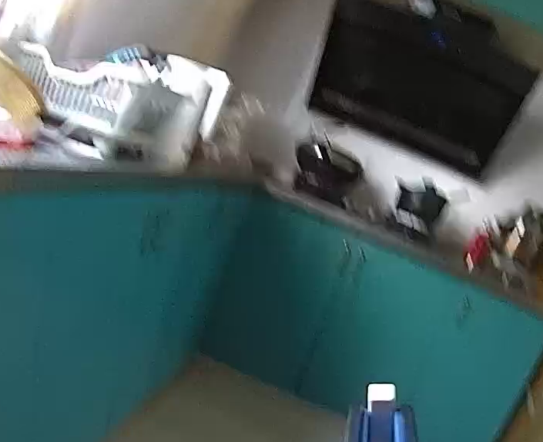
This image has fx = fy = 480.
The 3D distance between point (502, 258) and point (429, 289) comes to 57 centimetres.
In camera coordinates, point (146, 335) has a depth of 128 centimetres.
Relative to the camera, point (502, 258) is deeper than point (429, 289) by 31 centimetres.
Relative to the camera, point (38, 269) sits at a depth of 72 centimetres.
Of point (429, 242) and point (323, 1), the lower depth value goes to point (429, 242).
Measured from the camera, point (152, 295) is 123 centimetres away.
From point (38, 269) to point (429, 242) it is 160 centimetres.
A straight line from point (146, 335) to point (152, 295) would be 13 centimetres long.
